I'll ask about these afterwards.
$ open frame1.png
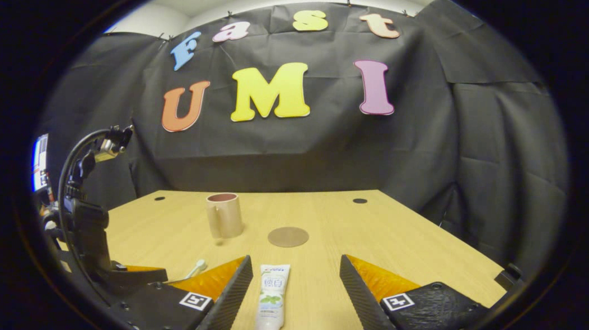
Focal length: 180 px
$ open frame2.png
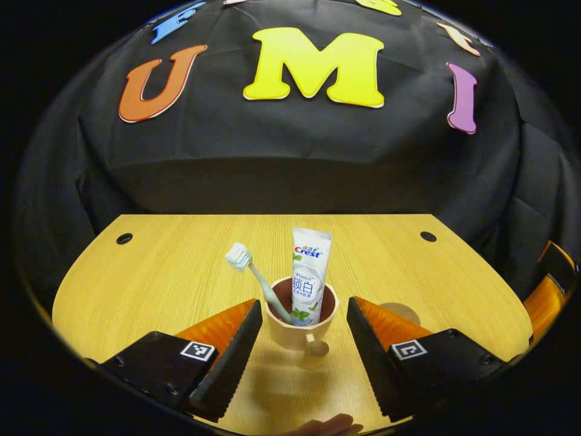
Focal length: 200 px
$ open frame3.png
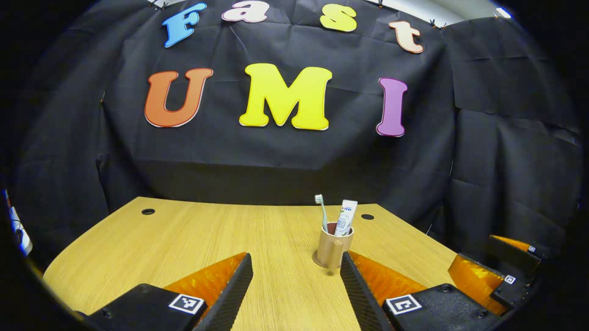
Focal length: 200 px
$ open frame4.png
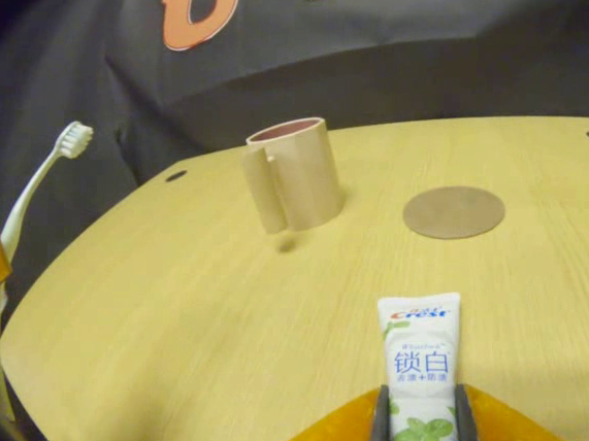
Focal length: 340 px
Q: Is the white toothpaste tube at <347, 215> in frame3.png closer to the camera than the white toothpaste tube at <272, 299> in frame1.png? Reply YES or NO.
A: NO
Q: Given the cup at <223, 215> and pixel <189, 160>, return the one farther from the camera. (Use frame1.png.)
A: Pixel <189, 160>
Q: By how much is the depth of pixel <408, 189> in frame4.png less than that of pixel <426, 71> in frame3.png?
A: 31.8 cm
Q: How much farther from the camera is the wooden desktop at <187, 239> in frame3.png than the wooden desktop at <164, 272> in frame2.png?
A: 18.8 cm
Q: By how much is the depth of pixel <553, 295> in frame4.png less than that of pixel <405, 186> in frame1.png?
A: 52.1 cm
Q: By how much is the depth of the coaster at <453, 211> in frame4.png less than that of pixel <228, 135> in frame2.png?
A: 8.8 cm
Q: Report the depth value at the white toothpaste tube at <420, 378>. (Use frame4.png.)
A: Around 11.6 cm
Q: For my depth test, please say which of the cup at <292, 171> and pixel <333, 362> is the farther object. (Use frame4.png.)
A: The cup at <292, 171>
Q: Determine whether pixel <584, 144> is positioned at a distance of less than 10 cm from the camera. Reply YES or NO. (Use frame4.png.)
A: NO
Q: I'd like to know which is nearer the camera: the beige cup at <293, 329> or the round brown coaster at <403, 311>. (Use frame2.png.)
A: The beige cup
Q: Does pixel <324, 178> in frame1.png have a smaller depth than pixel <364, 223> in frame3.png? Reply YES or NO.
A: NO
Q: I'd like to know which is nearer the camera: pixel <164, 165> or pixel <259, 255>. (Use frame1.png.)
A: Pixel <259, 255>
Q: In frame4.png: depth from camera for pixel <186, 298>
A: Around 30.3 cm
